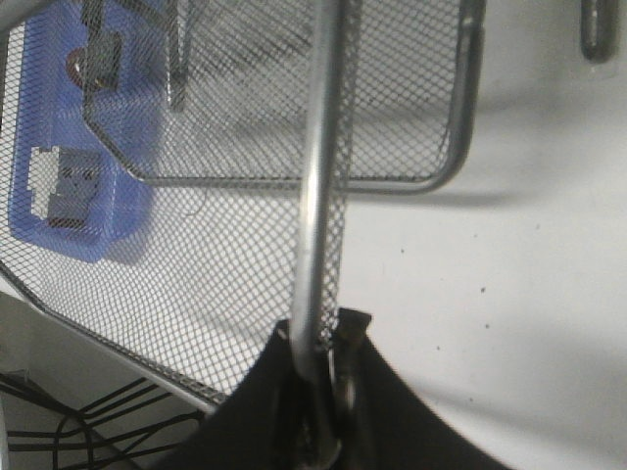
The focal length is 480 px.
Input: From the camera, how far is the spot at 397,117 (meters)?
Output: 0.229 meters
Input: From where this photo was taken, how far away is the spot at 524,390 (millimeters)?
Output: 184 millimeters
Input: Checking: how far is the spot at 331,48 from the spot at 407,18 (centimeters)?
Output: 14.6 centimeters
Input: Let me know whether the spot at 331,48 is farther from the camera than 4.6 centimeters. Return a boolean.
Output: true
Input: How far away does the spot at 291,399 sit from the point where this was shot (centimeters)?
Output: 8.5 centimeters
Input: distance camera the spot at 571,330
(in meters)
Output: 0.175 meters
